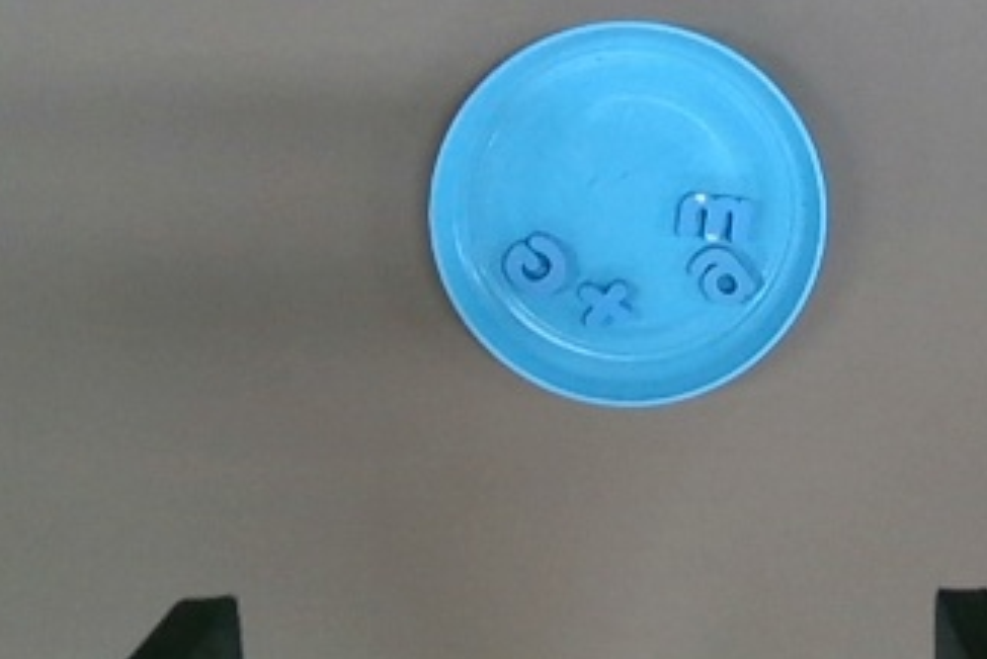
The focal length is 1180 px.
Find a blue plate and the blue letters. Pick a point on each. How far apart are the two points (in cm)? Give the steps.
Blue plate: pixel (569, 138), depth: about 59.7 cm
Blue letters: pixel (605, 308), depth: about 61.5 cm
Gap across the image: about 9.0 cm
Depth gap = 61.5 - 59.7 = 1.8 cm
Total distance = sqrt(gap across the image^2 + depth gap^2) = sqrt(9.0^2 + 1.8^2) = 9.2 cm
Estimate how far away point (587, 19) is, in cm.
58.8
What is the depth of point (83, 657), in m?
0.66
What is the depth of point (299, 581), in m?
0.65
